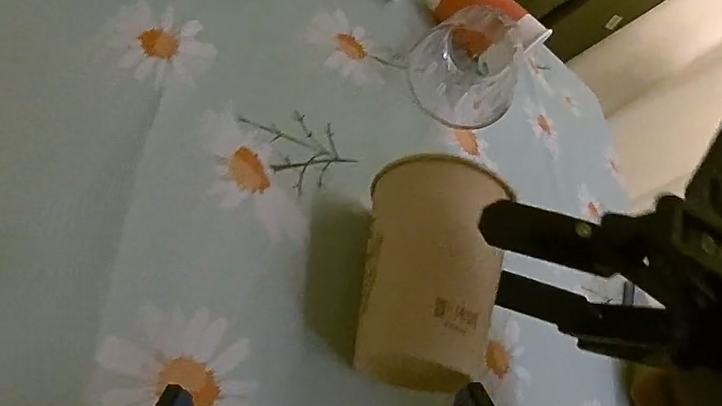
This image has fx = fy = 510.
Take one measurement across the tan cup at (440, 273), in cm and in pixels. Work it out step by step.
Actual span ~ 5.6 cm
Edges: (365, 263), (498, 282)
Span in the image = sqrt((498 - 365)**2 + (282 - 263)**2) = 134 px
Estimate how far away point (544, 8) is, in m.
1.046
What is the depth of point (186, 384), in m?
0.173
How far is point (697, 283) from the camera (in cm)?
13.6
